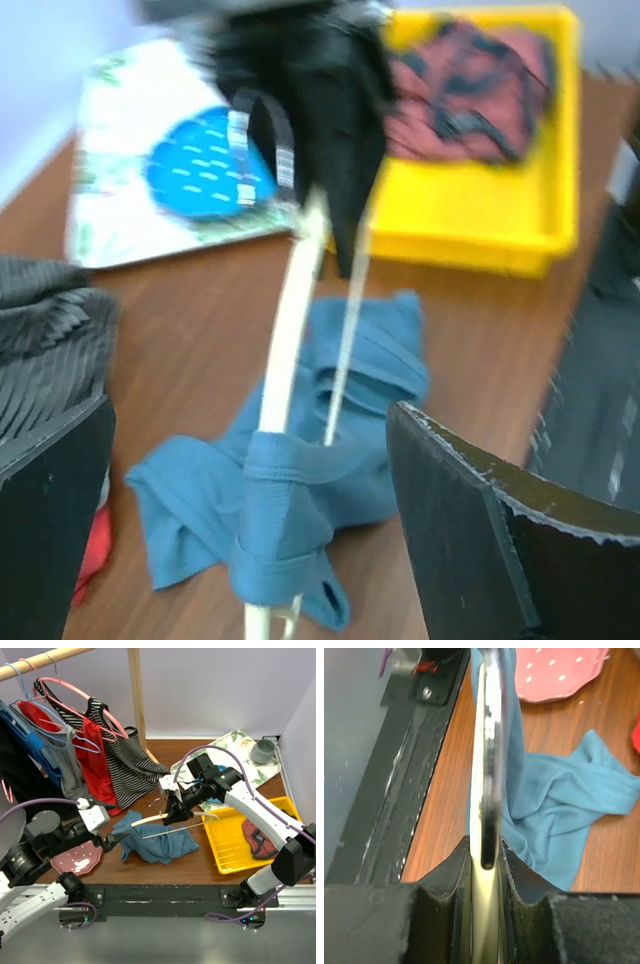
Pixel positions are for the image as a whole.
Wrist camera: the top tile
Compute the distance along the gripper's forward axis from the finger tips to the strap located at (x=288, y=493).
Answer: 0.9 cm
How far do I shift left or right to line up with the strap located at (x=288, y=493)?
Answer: right 1.3 cm
